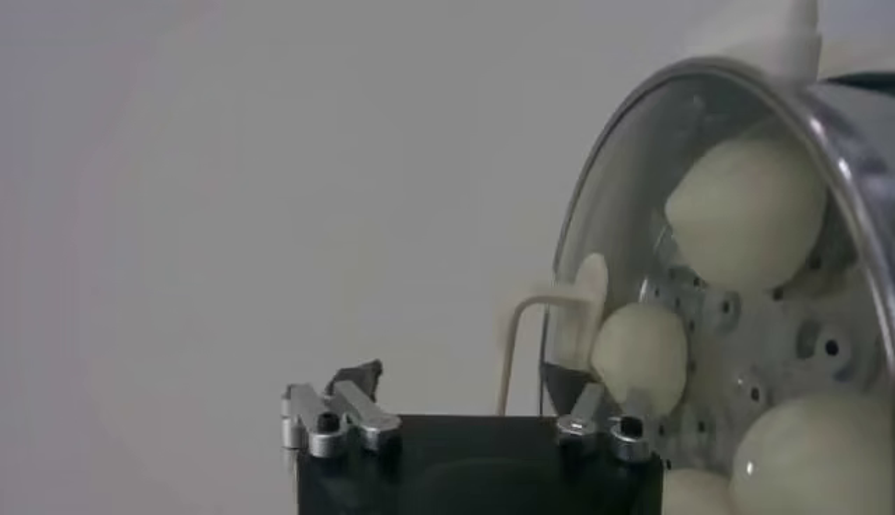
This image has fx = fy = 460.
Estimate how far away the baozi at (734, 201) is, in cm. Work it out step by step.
Actual span: about 6.7 cm
Endpoints: (690, 168), (807, 256)
Span in pixels = sqrt((807 - 690)^2 + (256 - 168)^2) = 146 px
Distance from the camera = focal length * actual span / span in pixels = 460 * 6.7 / 146 = 21.1 cm
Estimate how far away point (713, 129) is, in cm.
24.2
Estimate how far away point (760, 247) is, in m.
0.219
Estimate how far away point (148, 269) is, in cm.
50.0
